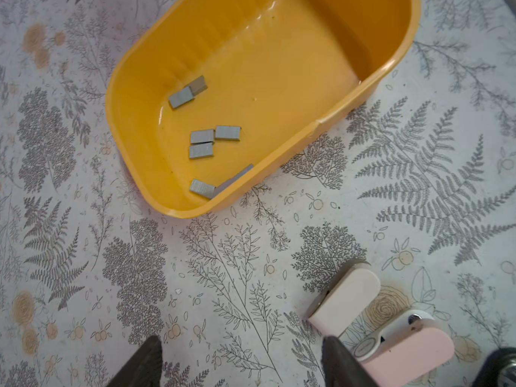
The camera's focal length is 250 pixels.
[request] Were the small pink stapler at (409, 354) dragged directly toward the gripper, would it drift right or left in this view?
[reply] left
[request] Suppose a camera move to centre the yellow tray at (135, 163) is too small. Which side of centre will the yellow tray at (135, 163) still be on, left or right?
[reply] left
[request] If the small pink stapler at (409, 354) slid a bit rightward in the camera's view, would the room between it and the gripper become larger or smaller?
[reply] larger
